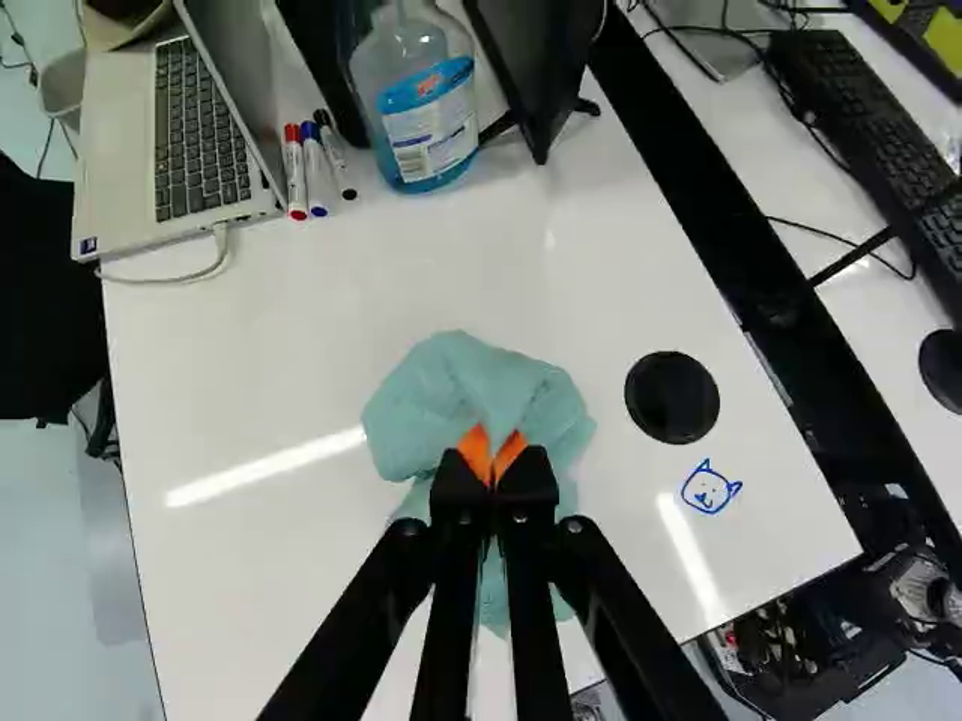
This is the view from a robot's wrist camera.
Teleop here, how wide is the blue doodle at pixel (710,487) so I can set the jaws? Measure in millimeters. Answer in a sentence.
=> The width across the blue doodle at pixel (710,487) works out to 42 millimeters.
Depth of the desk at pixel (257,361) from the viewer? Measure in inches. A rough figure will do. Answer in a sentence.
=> The desk at pixel (257,361) is at a depth of 14 inches.
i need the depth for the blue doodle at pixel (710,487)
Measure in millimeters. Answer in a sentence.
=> Along the camera's viewing axis, the blue doodle at pixel (710,487) is 321 millimeters out.
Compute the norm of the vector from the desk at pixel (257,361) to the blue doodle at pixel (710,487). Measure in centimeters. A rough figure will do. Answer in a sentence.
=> The blue doodle at pixel (710,487) lies at a distance from the desk at pixel (257,361) of about 44 centimeters.
